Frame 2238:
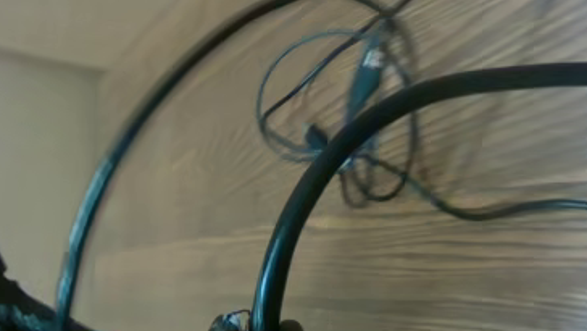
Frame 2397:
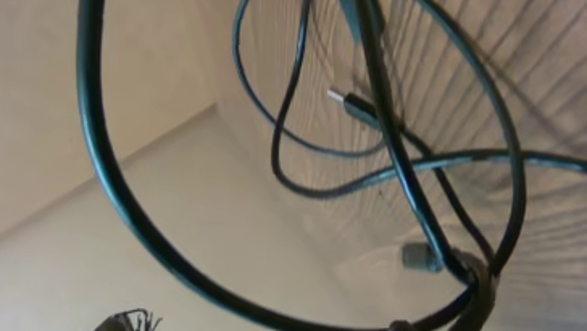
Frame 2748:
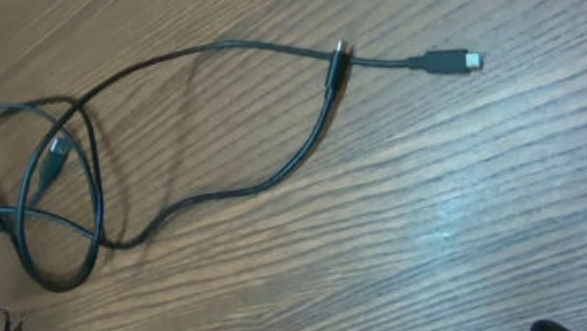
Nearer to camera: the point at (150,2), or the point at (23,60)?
the point at (150,2)

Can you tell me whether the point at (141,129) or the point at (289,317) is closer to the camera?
the point at (289,317)

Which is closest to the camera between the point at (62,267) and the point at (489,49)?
the point at (489,49)

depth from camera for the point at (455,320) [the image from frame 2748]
29.0 centimeters

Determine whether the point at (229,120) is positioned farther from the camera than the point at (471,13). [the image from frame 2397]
yes

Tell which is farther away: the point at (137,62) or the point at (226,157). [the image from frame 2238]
the point at (137,62)

